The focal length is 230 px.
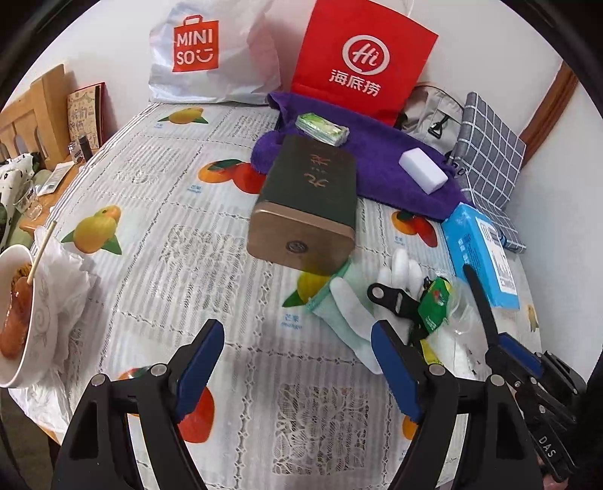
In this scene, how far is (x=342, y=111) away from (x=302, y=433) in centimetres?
47.2

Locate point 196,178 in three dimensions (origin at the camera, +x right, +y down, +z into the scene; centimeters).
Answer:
(-11.7, -9.7, 23.6)

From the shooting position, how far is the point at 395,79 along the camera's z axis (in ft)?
1.007

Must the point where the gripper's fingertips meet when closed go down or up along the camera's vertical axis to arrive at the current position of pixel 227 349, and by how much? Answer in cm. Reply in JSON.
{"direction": "down", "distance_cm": 3.2}

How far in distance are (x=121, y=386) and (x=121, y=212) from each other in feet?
0.674

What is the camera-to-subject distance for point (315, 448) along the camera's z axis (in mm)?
136

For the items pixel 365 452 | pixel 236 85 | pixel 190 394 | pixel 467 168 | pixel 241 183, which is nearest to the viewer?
pixel 190 394

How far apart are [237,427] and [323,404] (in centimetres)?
6.9

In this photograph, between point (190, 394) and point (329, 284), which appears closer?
point (190, 394)

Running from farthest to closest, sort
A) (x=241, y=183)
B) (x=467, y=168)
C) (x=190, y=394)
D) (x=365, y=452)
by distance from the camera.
(x=467, y=168), (x=241, y=183), (x=365, y=452), (x=190, y=394)

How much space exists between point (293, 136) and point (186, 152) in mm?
148

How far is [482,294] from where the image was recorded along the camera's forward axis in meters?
0.137

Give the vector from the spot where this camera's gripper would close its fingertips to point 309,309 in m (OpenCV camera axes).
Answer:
(0.010, 0.005, 0.061)

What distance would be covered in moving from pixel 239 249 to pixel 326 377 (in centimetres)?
13.5

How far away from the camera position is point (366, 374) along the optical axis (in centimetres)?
17.7

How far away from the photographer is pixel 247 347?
0.543 feet

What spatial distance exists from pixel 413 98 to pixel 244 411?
1.997ft

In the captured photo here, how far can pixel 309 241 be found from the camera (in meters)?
0.174

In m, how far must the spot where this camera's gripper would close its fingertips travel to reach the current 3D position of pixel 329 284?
0.070

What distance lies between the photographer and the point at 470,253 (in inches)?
9.52

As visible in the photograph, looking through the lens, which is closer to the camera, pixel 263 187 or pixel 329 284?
pixel 263 187

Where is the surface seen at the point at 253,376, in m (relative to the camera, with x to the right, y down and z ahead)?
(-0.033, 0.085, 0.155)

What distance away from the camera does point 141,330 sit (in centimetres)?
14.7

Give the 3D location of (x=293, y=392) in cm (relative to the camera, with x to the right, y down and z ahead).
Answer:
(-0.3, 9.9, 15.7)

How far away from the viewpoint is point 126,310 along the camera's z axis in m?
0.149

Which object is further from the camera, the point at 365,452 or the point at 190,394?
the point at 365,452

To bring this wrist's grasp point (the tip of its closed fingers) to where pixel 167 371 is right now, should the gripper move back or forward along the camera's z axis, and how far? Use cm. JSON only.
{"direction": "back", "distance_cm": 6.2}
